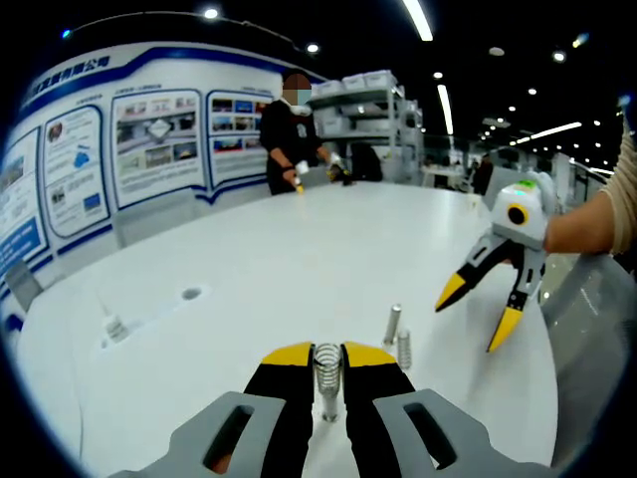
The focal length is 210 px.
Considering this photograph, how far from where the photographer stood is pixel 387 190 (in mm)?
1292

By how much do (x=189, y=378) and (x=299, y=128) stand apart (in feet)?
4.935

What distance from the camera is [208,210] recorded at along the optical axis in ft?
6.397

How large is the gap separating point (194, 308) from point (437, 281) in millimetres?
432

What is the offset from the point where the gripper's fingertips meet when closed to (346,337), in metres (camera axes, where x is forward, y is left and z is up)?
(0.136, -0.028, -0.061)

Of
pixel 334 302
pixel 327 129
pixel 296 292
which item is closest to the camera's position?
pixel 334 302

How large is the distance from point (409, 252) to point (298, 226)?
13.98 inches

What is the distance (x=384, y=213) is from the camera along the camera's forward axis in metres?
0.774

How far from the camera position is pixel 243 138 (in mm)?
2037

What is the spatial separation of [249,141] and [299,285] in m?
2.289

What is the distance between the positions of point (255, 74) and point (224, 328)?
8.980 ft

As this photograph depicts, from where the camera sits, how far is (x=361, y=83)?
191.8 cm

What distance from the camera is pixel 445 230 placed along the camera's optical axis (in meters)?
0.589

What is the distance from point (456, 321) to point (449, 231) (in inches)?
16.49

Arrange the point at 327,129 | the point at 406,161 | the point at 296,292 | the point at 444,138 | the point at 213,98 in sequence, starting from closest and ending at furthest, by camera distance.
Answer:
1. the point at 296,292
2. the point at 213,98
3. the point at 327,129
4. the point at 406,161
5. the point at 444,138

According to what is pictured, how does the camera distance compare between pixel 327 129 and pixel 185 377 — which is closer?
pixel 185 377

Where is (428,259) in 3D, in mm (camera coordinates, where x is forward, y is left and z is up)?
(425, -235, -35)

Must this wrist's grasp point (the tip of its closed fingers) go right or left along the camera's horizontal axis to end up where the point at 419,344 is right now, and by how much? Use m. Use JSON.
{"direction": "right", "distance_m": 0.119}

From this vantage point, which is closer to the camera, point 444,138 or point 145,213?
point 145,213

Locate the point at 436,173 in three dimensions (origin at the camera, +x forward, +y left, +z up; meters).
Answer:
(4.385, -2.763, 1.687)

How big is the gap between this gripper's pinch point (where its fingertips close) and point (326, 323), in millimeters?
169

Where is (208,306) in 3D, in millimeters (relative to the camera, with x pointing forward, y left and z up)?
(305, 188, -104)

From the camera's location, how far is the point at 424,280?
0.355m

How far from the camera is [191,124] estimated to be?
1.502 meters

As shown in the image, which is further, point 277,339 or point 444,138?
point 444,138

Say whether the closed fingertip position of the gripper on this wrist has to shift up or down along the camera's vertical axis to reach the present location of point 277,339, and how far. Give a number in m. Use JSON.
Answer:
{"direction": "down", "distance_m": 0.065}

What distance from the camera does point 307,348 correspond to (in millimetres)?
98
